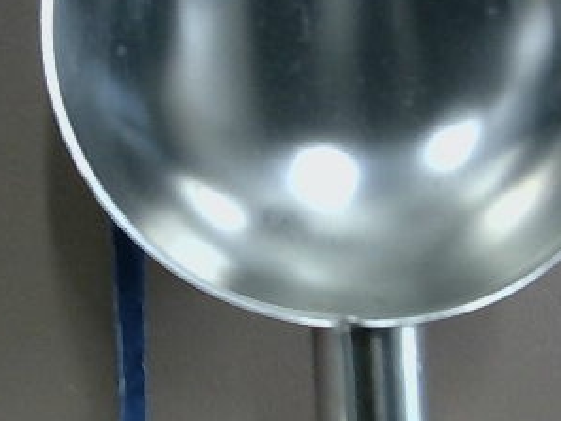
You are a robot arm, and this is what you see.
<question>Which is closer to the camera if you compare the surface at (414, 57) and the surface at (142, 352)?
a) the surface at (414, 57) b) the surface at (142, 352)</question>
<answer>a) the surface at (414, 57)</answer>
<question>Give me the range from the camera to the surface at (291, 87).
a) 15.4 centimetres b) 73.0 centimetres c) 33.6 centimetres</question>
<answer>a) 15.4 centimetres</answer>
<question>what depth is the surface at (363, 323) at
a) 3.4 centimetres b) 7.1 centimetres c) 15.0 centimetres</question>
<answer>c) 15.0 centimetres</answer>
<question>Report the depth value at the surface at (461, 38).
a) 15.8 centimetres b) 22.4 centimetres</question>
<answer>a) 15.8 centimetres</answer>
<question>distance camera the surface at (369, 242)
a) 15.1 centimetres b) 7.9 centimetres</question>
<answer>a) 15.1 centimetres</answer>
